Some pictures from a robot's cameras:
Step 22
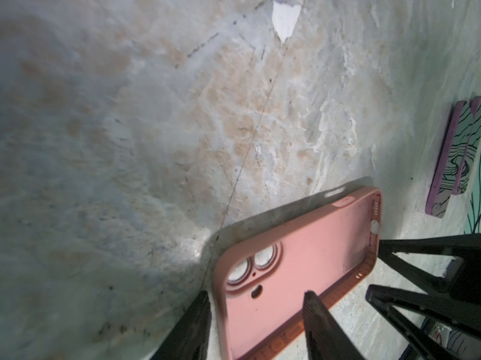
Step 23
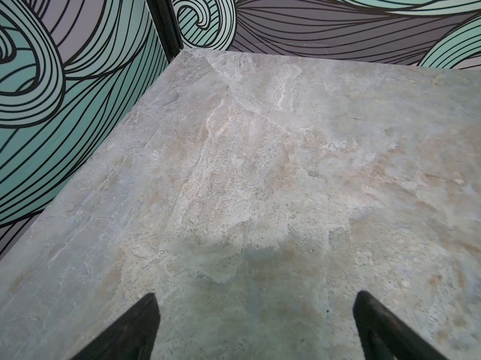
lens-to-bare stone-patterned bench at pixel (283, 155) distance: 0.222 meters
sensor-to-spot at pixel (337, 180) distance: 0.198 meters
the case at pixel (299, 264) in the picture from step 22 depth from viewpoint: 0.126 meters
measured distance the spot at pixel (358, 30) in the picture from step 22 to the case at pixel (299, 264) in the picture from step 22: 0.146 meters
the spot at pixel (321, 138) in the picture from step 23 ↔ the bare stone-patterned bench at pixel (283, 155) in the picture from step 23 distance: 0.053 meters
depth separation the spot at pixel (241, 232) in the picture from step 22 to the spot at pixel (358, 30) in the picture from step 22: 0.025 meters
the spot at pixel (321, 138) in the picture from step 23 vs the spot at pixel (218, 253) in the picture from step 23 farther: the spot at pixel (321, 138) in the picture from step 23
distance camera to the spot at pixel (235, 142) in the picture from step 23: 0.241 meters
